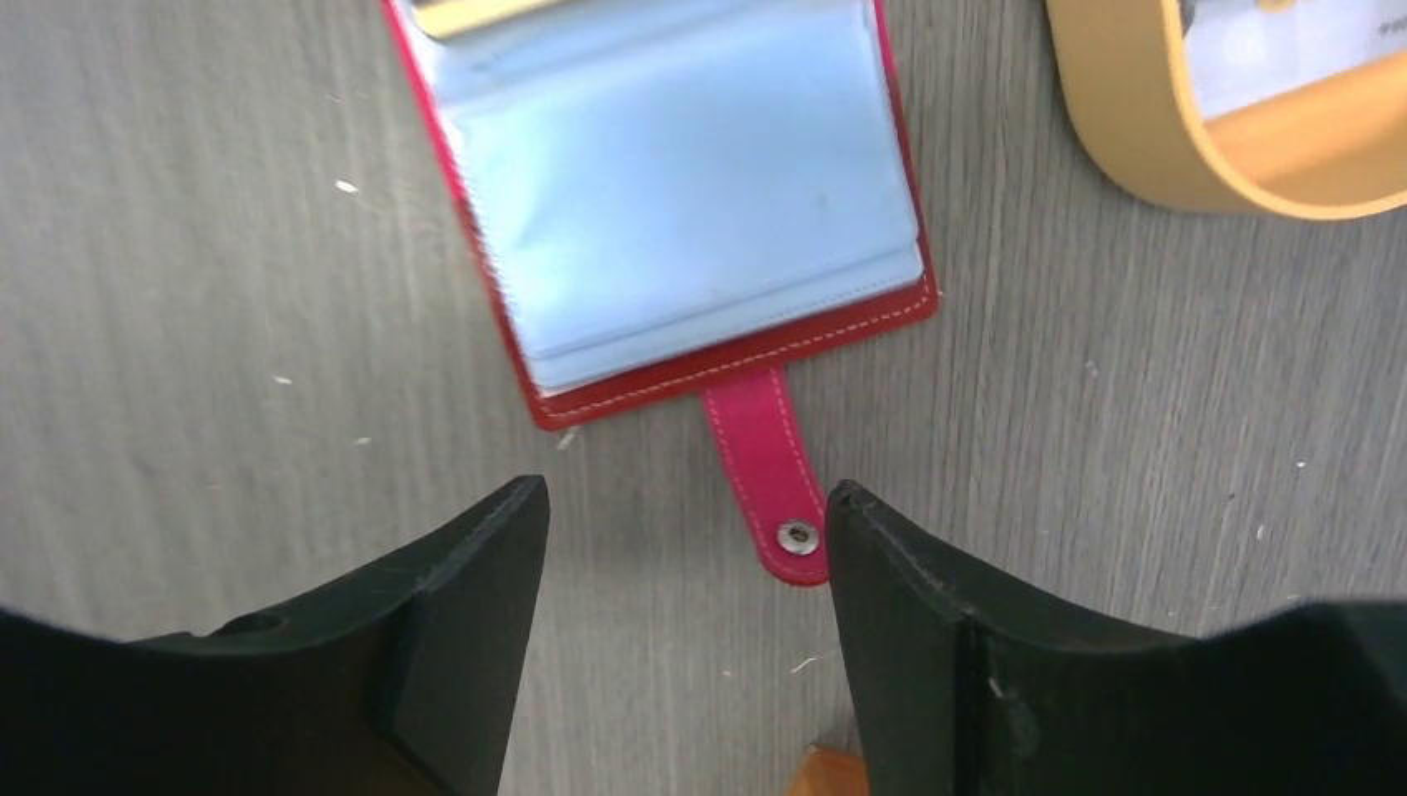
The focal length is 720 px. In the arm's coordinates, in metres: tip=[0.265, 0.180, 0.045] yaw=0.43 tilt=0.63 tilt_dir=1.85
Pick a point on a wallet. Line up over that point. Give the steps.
Wallet: pixel (666, 133)
Going straight down, the gripper lands at: (667, 441)
Error right in the picture: about -0.001 m
Error up in the picture: about 0.073 m
Picture right, in the arm's axes = (cos(yaw), sin(yaw)) = (cos(0.43), sin(0.43)) = (0.909, 0.417)
Picture up, in the arm's axes = (-sin(yaw), cos(yaw)) = (-0.417, 0.909)
Move = error right * picture right + error up * picture up = -0.001 * (0.909, 0.417) + 0.073 * (-0.417, 0.909) = (-0.031, 0.066) m
Goal = tip + move = (0.265, 0.180) + (-0.031, 0.066) = (0.234, 0.246) m
Distance to move = sqrt((-0.031)^2 + 0.066^2) = 0.073 m
Lined up to begin with (within 0.02 m)? 0.073 >= 0.02, so no
